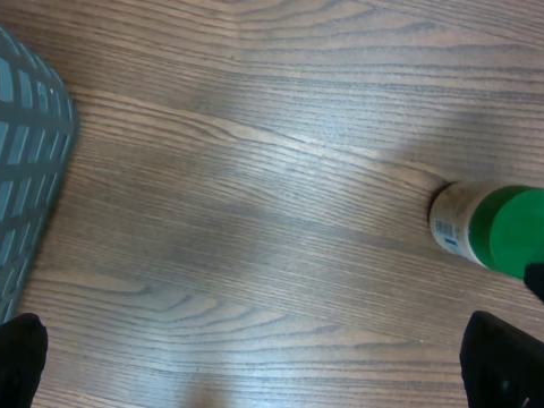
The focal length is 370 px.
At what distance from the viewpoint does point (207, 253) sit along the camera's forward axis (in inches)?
13.14

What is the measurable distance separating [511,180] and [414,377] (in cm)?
20.7

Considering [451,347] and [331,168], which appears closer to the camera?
[331,168]

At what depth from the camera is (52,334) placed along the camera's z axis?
0.330 meters

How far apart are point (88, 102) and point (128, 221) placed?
0.110 meters

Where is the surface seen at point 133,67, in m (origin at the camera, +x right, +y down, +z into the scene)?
(-0.120, -0.118, 0.308)

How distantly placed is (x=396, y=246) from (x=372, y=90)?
0.468 ft

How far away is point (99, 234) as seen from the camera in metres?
0.322

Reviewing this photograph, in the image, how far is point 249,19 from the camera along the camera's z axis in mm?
313

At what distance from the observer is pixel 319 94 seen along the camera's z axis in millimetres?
326

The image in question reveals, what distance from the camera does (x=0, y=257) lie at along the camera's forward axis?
22.1 cm

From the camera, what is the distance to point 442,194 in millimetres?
337

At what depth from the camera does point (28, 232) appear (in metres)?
0.257

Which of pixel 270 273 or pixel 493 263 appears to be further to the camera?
pixel 270 273

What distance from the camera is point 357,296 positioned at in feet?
1.155

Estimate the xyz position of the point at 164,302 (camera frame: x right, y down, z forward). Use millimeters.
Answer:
(-100, 91, 336)

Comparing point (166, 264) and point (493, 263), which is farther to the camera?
point (166, 264)

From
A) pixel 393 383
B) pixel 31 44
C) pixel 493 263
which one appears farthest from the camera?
pixel 393 383

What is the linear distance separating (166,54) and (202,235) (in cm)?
16.0

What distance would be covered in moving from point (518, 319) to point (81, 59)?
1.536 feet

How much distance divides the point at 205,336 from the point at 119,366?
89mm

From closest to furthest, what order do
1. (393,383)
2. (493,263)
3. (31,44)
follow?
1. (493,263)
2. (31,44)
3. (393,383)

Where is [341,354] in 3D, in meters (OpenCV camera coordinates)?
(0.066, 0.144, 0.358)
